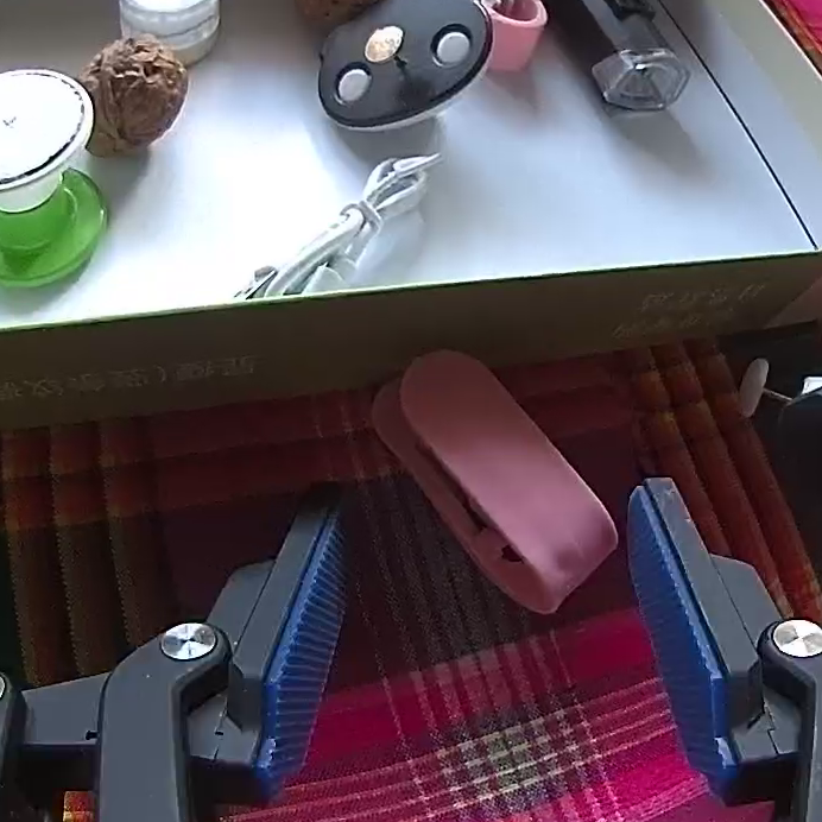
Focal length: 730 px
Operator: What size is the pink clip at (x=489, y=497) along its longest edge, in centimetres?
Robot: 4.7 centimetres
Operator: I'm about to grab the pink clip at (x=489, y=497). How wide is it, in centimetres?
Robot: 2.4 centimetres
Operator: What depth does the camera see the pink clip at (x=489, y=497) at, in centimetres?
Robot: 11.6 centimetres
